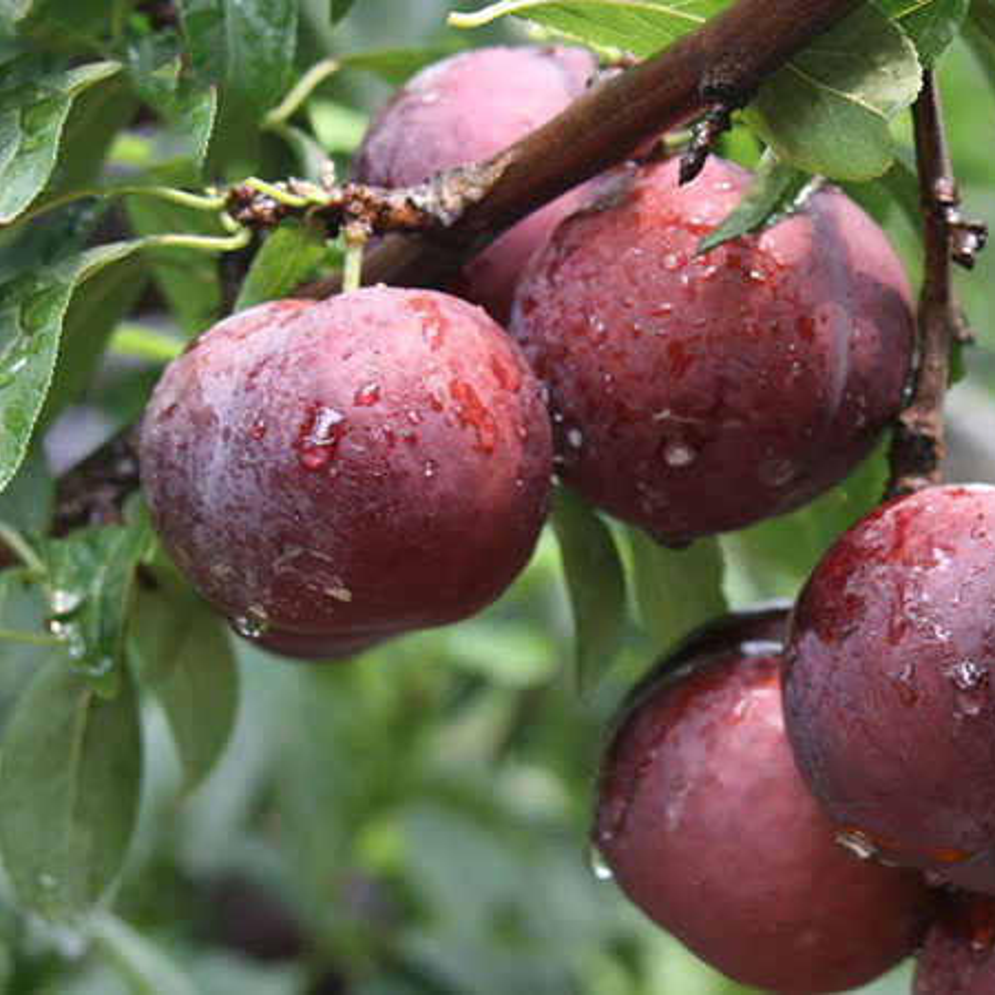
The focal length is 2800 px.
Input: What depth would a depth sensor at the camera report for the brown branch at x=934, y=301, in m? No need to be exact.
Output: 0.39
